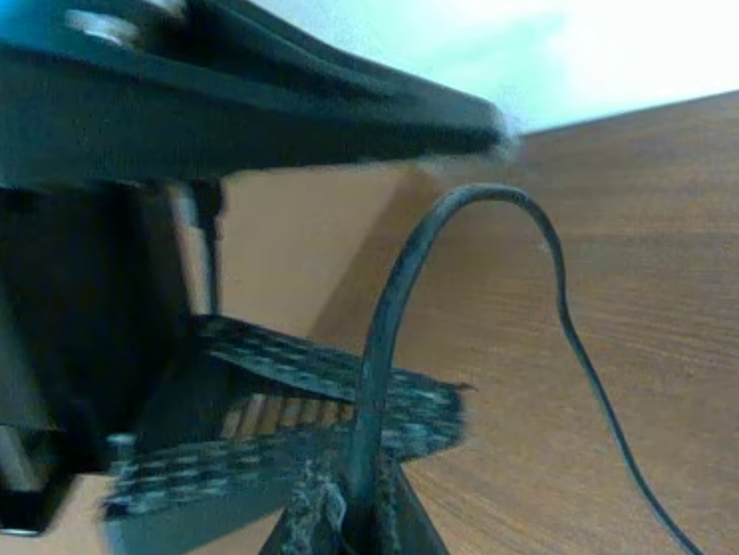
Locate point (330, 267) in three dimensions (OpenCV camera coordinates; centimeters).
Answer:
(-5.6, -1.5, 93.0)

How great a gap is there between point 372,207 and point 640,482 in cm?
61.9

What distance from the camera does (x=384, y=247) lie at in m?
0.887

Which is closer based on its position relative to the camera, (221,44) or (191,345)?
(221,44)

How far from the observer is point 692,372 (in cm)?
42.3

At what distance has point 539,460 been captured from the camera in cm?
47.6

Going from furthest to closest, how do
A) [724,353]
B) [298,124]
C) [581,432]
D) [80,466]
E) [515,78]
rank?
[515,78]
[581,432]
[724,353]
[80,466]
[298,124]

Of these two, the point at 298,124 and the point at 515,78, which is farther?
the point at 515,78

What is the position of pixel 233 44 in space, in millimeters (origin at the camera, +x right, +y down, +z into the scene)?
(-25, -44, 118)

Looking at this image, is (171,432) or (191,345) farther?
(191,345)

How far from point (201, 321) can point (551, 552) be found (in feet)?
1.119

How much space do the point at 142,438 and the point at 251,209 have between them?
74.7cm

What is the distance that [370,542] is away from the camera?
0.074 meters

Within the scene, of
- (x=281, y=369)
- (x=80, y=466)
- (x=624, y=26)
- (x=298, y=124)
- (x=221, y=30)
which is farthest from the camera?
(x=624, y=26)

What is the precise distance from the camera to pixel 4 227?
0.097m

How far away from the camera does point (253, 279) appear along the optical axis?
879mm

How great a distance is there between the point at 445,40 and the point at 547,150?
0.540ft

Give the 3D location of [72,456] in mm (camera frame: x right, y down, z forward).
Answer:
(-65, 39, 142)

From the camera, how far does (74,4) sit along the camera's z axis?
95 mm

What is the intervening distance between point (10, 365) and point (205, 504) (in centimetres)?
4.8

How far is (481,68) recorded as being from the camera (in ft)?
2.309

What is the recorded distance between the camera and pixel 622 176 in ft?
1.930

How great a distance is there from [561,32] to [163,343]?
54.6cm
